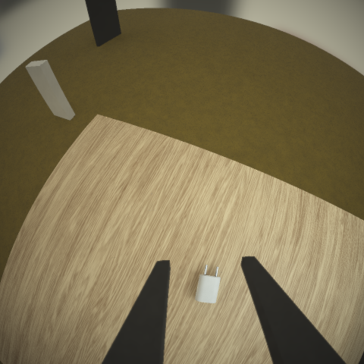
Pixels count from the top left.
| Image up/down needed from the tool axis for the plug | down |
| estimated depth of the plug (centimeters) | 25.9 |
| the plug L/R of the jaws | right |
